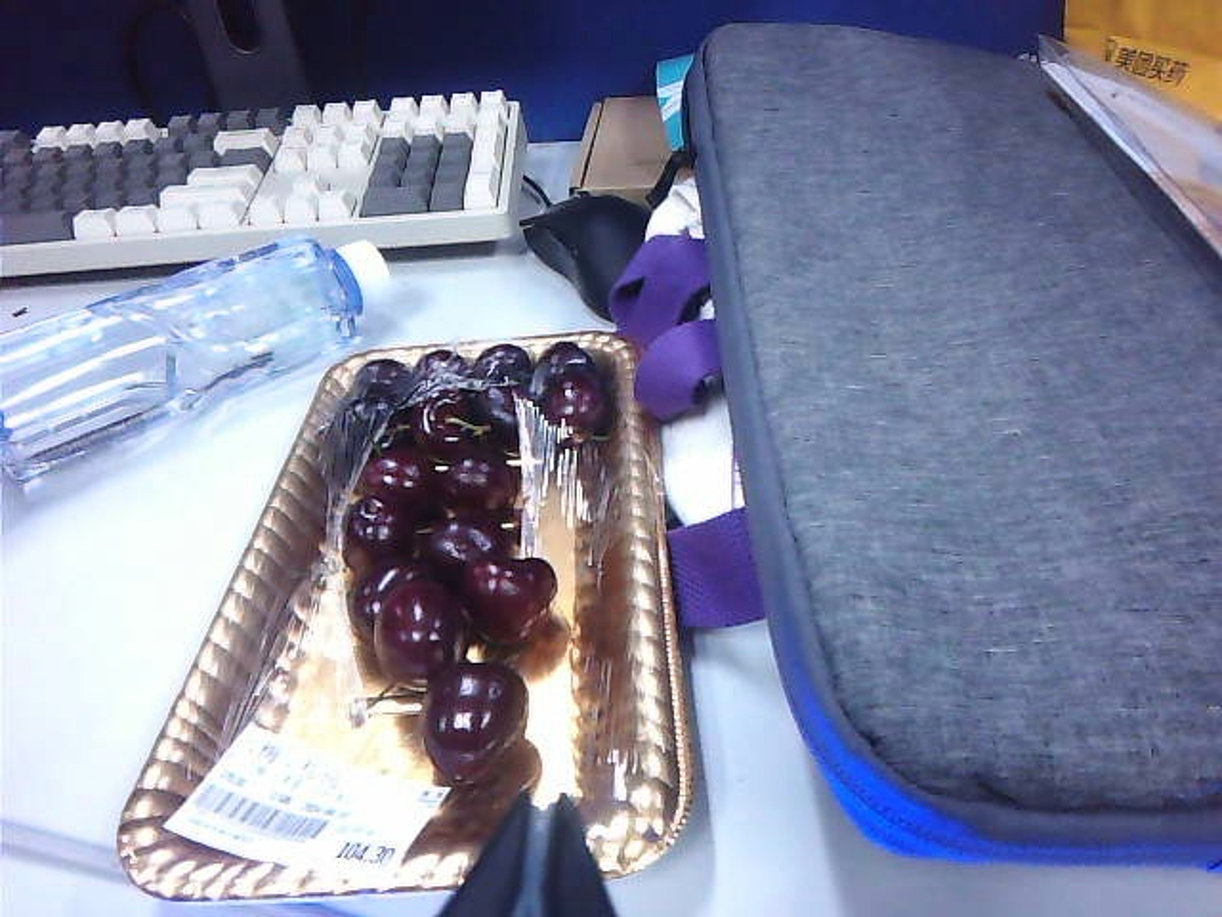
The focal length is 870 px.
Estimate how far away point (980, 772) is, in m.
0.161
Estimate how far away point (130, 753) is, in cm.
26.1
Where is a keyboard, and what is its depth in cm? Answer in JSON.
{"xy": [251, 161], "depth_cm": 51.9}
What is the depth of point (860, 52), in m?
0.412
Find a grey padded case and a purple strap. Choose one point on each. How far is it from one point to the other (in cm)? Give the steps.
Grey padded case: at (965, 409), depth: about 24.3 cm
Purple strap: at (707, 570), depth: about 26.7 cm
Difference across the image: about 8.4 cm
Depth difference = 26.7 - 24.3 = 2.4 cm
Straight-line distance = sqrt(difference across the image^2 + depth difference^2) = sqrt(8.4^2 + 2.4^2) = 8.7 cm
